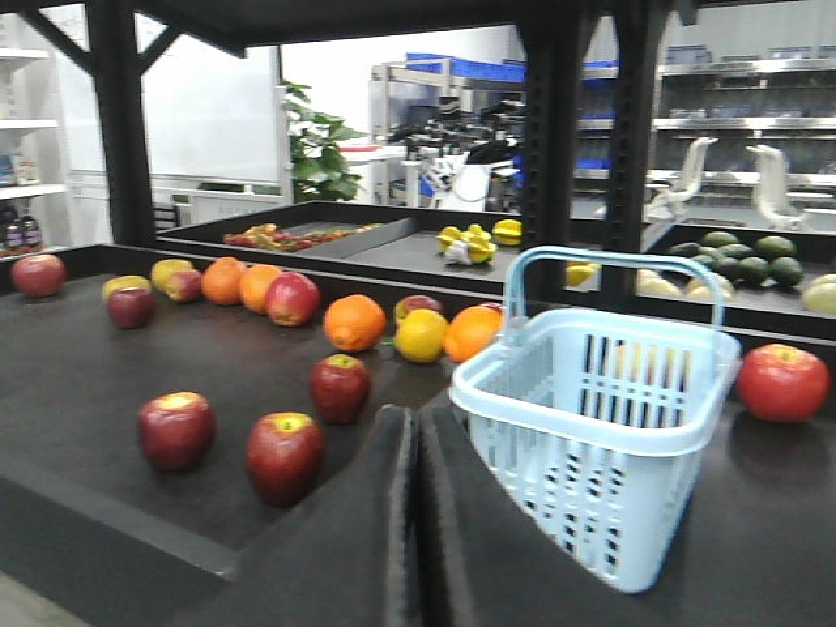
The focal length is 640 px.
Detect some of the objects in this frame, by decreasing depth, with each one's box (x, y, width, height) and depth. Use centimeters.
- green avocado: [700, 231, 39, 17]; 158.0 cm
- green avocado: [755, 235, 43, 26]; 151.8 cm
- green avocado: [739, 256, 30, 30]; 135.4 cm
- red apple: [10, 253, 57, 45]; 135.2 cm
- green avocado: [769, 256, 36, 31]; 134.0 cm
- red apple: [165, 269, 37, 34]; 130.4 cm
- orange fruit: [201, 256, 46, 50]; 127.5 cm
- orange fruit: [239, 264, 43, 51]; 121.7 cm
- red apple: [107, 286, 50, 43]; 114.9 cm
- red apple: [265, 272, 56, 55]; 113.7 cm
- red apple: [393, 294, 51, 31]; 107.1 cm
- orange fruit: [323, 294, 64, 59]; 100.5 cm
- orange fruit: [444, 306, 59, 57]; 92.7 cm
- red apple: [310, 354, 61, 71]; 76.2 cm
- red apple: [138, 392, 78, 78]; 66.7 cm
- red apple: [247, 413, 78, 94]; 60.1 cm
- light blue plastic basket: [449, 247, 292, 346]; 45.4 cm

